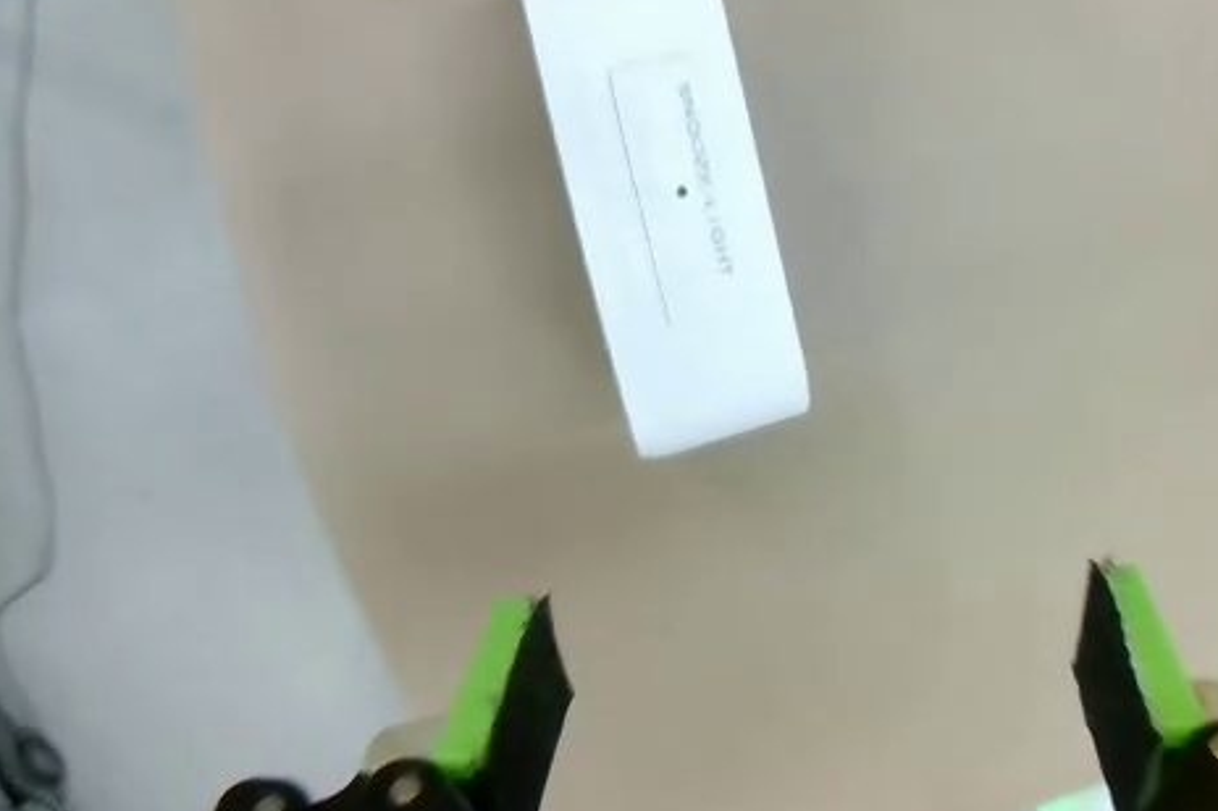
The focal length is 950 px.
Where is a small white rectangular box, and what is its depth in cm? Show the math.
Position in the image: (665, 216)
Edges: (571, 209), (760, 165)
Size in the image = sqrt((760 - 571)^2 + (209 - 165)^2) = 194 px
Real size: about 4.7 cm
Depth = focal length * real size / size in the image = 950 * 4.7 / 194 = 23.0 cm
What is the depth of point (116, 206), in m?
1.078
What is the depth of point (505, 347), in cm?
30.5
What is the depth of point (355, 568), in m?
0.314
